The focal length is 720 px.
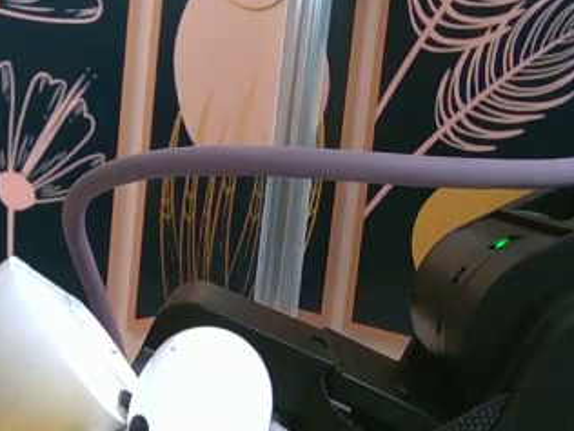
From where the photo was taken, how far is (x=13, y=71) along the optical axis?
0.59m

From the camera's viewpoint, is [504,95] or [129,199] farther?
[504,95]

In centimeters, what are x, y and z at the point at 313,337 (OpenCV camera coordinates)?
(0.7, 3.6, 21.3)

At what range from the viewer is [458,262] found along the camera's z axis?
0.706ft

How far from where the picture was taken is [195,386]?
76 millimetres

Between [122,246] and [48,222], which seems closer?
[48,222]

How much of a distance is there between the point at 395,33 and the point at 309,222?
0.803 feet

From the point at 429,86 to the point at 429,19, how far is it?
7.4 centimetres

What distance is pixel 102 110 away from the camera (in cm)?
67.2

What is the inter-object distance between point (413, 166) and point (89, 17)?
1.781 feet

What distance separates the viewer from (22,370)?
0.08 m

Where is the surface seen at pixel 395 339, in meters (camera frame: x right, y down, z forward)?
(0.124, 0.144, 0.851)

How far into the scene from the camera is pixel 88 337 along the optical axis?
87mm

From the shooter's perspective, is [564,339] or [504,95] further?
[504,95]

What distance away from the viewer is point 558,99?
752mm

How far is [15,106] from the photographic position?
593mm

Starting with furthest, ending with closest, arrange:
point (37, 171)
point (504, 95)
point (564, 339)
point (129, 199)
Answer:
point (504, 95) → point (129, 199) → point (37, 171) → point (564, 339)

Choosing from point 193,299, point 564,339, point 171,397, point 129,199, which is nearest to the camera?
point 171,397

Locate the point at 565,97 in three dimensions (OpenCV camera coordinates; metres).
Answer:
(0.272, -0.115, 0.749)

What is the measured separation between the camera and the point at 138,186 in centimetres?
72.3

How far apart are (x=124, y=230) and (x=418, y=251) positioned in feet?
1.10

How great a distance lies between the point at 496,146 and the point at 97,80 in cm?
41.7
